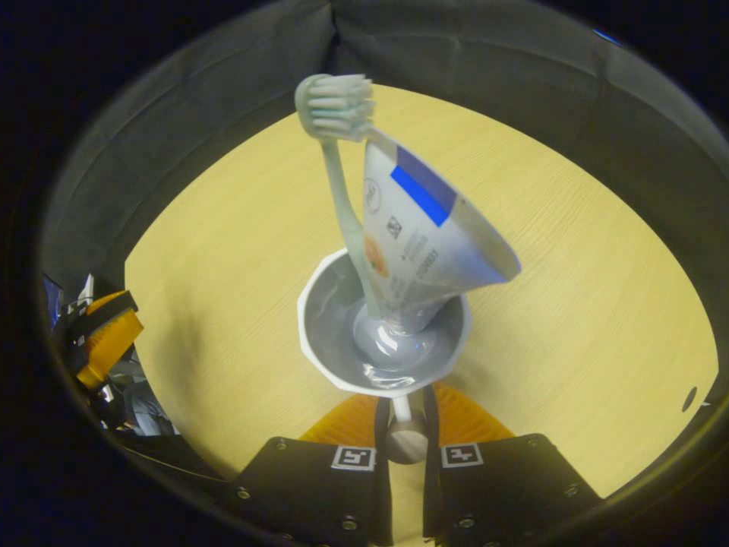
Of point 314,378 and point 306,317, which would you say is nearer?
point 306,317

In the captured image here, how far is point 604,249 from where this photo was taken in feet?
0.617

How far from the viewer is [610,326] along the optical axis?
6.12 inches

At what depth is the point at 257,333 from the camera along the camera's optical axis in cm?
24.2

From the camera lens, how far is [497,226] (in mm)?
230

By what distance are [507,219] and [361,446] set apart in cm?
26.9

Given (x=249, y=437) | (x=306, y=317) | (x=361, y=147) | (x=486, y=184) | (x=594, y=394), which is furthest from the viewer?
(x=361, y=147)

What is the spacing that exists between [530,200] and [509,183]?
0.037m

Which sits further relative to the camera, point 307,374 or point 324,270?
point 307,374

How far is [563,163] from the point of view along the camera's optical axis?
0.816 ft

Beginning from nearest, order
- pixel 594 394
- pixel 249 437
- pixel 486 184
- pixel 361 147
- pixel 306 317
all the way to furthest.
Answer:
pixel 306 317 < pixel 594 394 < pixel 249 437 < pixel 486 184 < pixel 361 147

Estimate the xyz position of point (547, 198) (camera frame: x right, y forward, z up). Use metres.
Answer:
(0.225, 0.231, 0.112)

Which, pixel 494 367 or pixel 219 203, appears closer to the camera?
pixel 494 367

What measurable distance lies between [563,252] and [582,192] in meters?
0.139

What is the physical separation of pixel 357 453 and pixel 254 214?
336 mm

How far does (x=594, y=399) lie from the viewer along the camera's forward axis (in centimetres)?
13.1

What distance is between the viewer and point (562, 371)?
158 mm

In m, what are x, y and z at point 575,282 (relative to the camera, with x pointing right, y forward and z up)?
(0.221, 0.186, -0.010)

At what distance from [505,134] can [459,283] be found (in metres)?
0.407

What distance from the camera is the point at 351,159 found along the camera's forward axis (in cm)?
31.4

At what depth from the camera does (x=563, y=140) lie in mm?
259

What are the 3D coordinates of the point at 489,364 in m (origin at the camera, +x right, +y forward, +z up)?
(0.107, 0.180, -0.092)

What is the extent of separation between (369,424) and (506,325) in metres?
0.164
